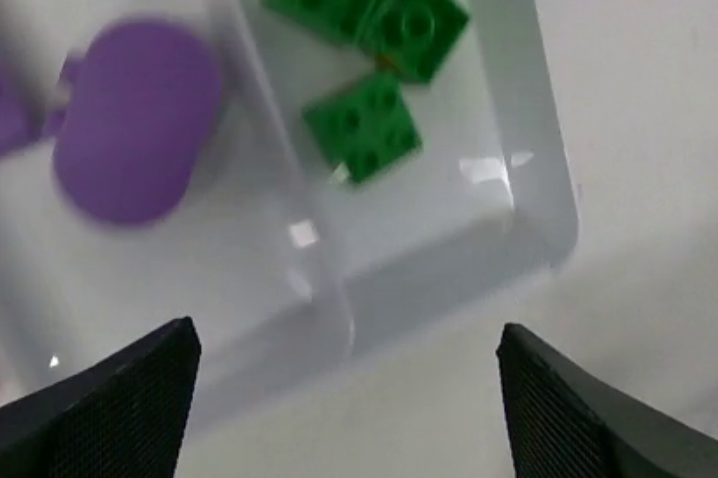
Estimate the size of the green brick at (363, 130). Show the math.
Real size ≈ 3.4 cm
Edges: (322, 151), (407, 109)
Size in the image = sqrt((407 - 322)^2 + (151 - 109)^2) = 95 px
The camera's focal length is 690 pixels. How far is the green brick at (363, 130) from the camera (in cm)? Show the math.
Depth = focal length * real size / size in the image = 690 * 3.4 / 95 = 24.7 cm
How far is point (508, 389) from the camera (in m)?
0.140
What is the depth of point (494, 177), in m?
0.293
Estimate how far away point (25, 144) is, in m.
0.203
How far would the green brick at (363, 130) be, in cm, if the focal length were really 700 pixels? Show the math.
Depth = focal length * real size / size in the image = 700 * 3.4 / 95 = 25.1 cm
